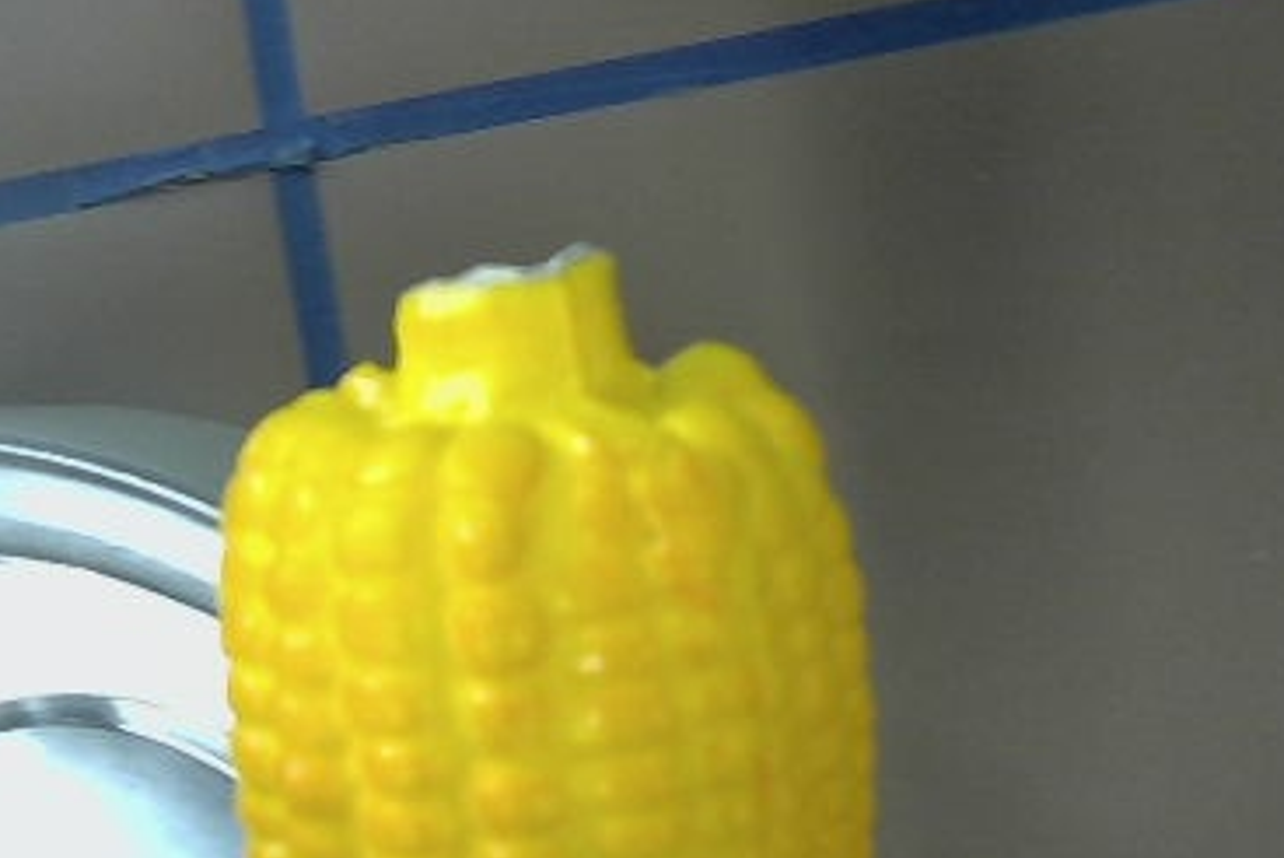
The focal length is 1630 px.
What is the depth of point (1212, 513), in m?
0.36
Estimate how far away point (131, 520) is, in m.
0.24
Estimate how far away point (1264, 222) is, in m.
0.35
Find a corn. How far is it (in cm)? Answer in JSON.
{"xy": [544, 607], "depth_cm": 10.6}
